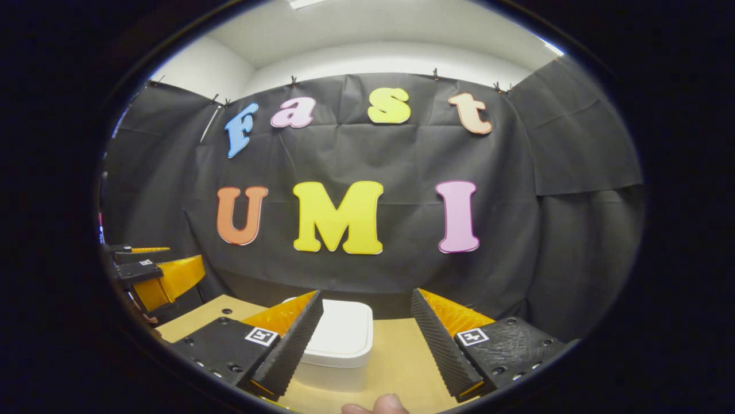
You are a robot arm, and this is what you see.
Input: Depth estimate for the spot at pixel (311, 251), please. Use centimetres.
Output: 66.3
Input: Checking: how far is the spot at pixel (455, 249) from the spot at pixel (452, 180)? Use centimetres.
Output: 29.3
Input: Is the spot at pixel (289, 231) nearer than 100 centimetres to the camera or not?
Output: Yes
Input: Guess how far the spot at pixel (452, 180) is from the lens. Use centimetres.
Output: 63.4
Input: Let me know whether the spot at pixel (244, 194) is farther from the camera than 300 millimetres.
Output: Yes
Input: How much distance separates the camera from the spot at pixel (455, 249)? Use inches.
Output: 23.9
